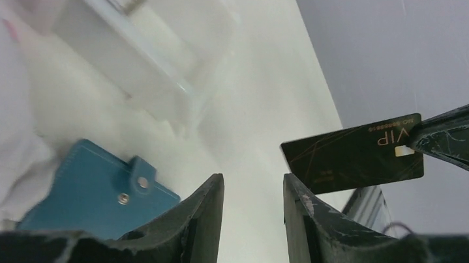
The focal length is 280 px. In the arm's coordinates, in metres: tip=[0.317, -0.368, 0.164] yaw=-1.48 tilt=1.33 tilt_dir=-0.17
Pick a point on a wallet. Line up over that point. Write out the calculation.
Wallet: at (106, 198)
Going straight down, the gripper lands at: (138, 201)
Gap right in the image ≈ -0.026 m
Gap up in the image ≈ -0.001 m
Image right, in the arm's axes = (cos(yaw), sin(yaw)) = (cos(-1.48), sin(-1.48)) = (0.091, -0.996)
Image up, in the arm's axes = (-sin(yaw), cos(yaw)) = (0.996, 0.091)
Move = gap right · image right + gap up · image up = -0.026 · (0.091, -0.996) + (-0.001) · (0.996, 0.091) = (-0.003, 0.026) m
New position = tip + move = (0.317, -0.368) + (-0.003, 0.026) = (0.314, -0.342) m
Distance to move = √((-0.003)² + 0.026²) = 0.026 m
Lined up already (within 0.02 m)? 0.026 ≥ 0.02, so no
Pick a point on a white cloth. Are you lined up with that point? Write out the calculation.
White cloth: at (16, 161)
Going straight down, the gripper lands at: (138, 201)
Gap right in the image ≈ -0.087 m
Gap up in the image ≈ 0.016 m
Image right, in the arm's axes = (cos(yaw), sin(yaw)) = (cos(-1.48), sin(-1.48)) = (0.091, -0.996)
Image up, in the arm's axes = (-sin(yaw), cos(yaw)) = (0.996, 0.091)
Move = gap right · image right + gap up · image up = -0.087 · (0.091, -0.996) + 0.016 · (0.996, 0.091) = (0.008, 0.088) m
New position = tip + move = (0.317, -0.368) + (0.008, 0.088) = (0.325, -0.280) m
Distance to move = √(0.008² + 0.088²) = 0.088 m
Lined up (within 0.02 m)? 0.088 ≥ 0.02, so no
